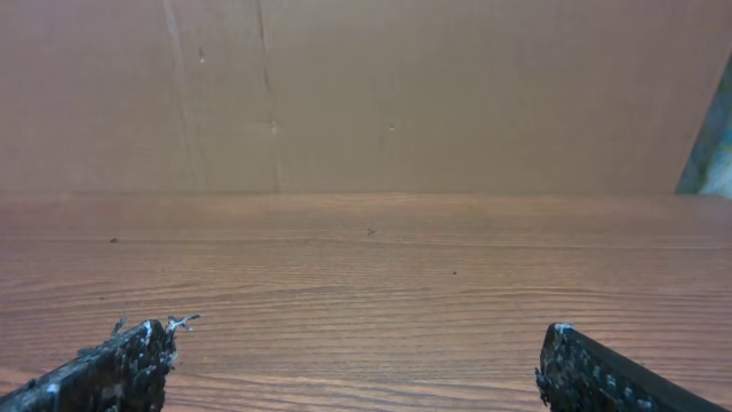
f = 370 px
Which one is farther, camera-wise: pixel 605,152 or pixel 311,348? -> pixel 605,152
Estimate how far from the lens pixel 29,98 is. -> about 0.605 metres
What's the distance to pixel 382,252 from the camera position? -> about 0.466 metres
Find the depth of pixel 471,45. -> about 0.534 metres
